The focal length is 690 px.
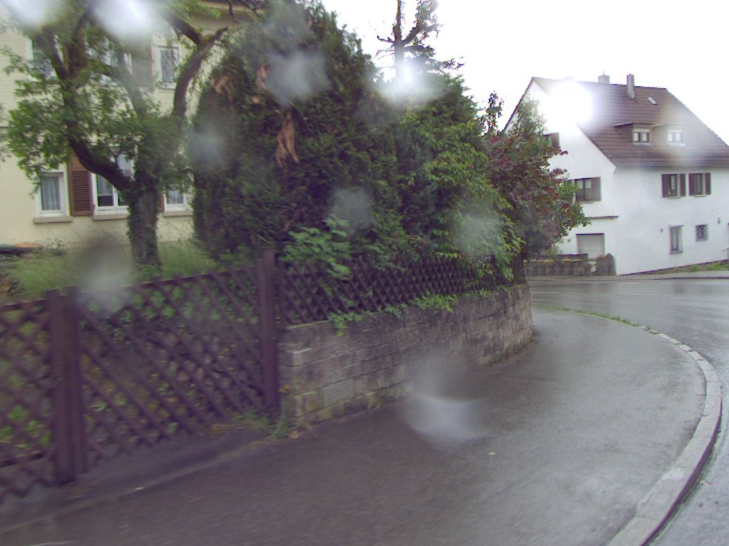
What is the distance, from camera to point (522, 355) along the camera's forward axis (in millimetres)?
11080

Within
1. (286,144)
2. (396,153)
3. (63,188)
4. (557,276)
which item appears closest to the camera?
(286,144)

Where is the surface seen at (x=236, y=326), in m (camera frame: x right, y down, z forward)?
(-1.06, 0.43, 5.63)

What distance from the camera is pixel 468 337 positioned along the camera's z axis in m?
9.20

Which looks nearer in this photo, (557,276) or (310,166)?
(310,166)

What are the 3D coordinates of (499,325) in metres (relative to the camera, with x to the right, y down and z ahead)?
(1.96, 0.74, 10.48)

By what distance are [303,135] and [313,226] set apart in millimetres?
1031

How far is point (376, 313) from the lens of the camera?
7.22m

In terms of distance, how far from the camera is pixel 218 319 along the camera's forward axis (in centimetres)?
662

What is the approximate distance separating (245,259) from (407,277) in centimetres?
253

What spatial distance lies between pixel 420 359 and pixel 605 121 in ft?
123

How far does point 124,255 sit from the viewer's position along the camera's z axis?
9.04 meters

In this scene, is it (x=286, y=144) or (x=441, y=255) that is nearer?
(x=286, y=144)

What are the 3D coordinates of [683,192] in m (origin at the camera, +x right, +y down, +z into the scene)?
(18.65, -4.59, 42.92)

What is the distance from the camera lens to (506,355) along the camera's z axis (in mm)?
10597

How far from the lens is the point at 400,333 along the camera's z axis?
7587mm

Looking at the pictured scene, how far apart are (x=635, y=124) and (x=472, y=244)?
120 feet

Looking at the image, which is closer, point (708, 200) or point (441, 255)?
point (441, 255)

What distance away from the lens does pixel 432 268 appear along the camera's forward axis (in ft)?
28.1

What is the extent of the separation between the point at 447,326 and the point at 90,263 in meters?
5.84

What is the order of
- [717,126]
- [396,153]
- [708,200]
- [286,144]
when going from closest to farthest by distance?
[286,144] → [396,153] → [708,200] → [717,126]

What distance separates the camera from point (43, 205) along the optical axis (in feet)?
51.5

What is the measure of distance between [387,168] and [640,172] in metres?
36.1
